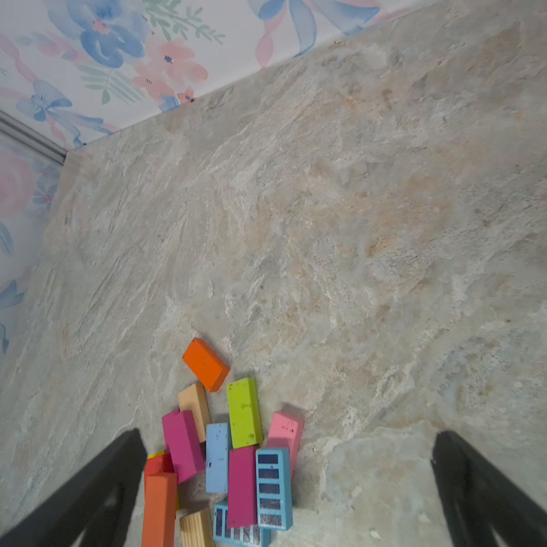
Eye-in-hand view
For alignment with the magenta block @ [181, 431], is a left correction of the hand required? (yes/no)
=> Yes
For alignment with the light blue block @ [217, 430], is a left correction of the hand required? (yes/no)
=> Yes
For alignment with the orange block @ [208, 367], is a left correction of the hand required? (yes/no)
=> Yes
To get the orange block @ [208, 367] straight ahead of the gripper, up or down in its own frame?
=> Down
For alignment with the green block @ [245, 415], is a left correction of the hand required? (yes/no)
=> Yes
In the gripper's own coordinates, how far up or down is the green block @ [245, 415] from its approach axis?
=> Down 7.2 in
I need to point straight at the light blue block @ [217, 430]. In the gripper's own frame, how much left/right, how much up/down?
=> Left 3.4 in, down 8.1 in
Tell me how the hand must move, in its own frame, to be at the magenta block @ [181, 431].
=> Left 5.0 in, down 8.3 in, forward 6.6 in
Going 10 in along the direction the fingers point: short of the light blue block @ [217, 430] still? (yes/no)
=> No
